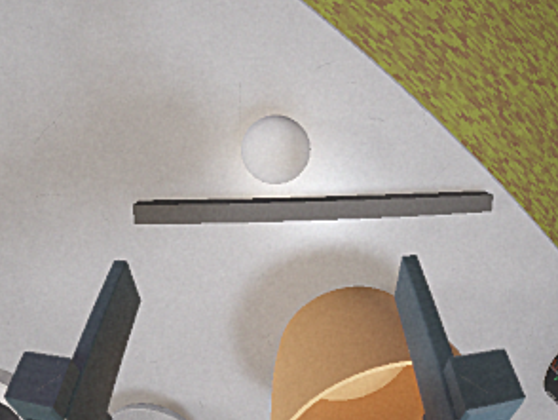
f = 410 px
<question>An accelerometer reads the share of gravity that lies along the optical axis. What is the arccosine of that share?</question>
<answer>About 15°</answer>
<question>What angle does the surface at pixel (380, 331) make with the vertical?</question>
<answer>About 3°</answer>
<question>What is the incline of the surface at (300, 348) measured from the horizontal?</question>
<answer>About 85°</answer>
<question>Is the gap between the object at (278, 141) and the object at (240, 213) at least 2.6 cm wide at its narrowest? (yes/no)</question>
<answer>No</answer>
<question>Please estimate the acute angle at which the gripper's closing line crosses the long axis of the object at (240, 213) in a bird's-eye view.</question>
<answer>About 1°</answer>
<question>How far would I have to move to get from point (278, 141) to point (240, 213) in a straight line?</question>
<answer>About 5.8 cm</answer>
